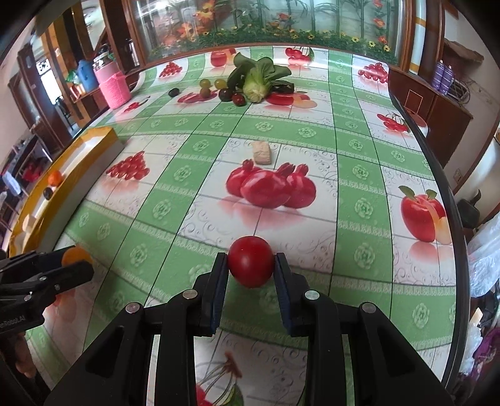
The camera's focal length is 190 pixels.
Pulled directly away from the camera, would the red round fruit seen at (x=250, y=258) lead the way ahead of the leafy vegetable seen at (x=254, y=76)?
no
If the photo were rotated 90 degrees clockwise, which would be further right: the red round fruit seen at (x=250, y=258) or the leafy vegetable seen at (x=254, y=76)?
the leafy vegetable
